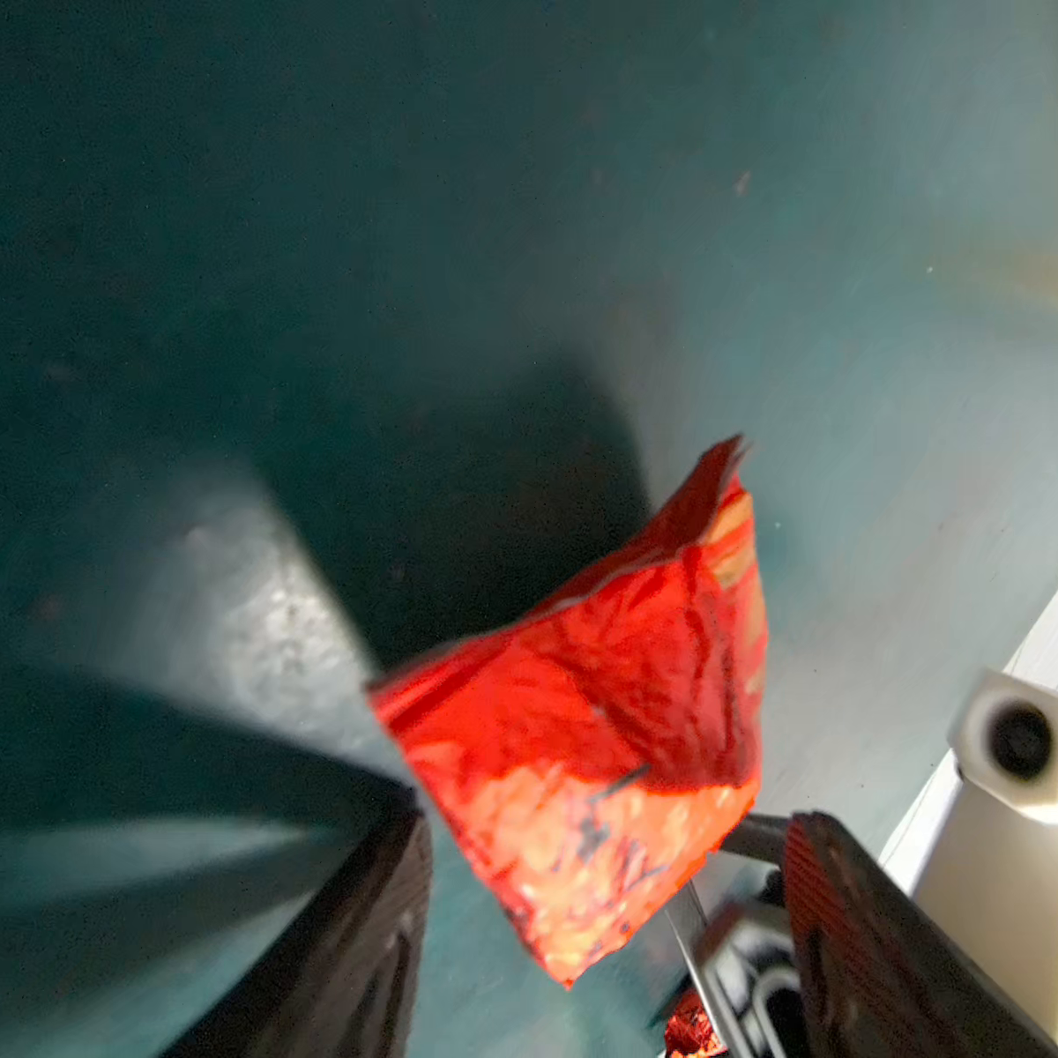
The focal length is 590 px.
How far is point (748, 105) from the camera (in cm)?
7.4
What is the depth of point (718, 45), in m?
0.068
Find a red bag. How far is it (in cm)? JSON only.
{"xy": [575, 729], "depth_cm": 7.9}
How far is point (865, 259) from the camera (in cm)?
10.5
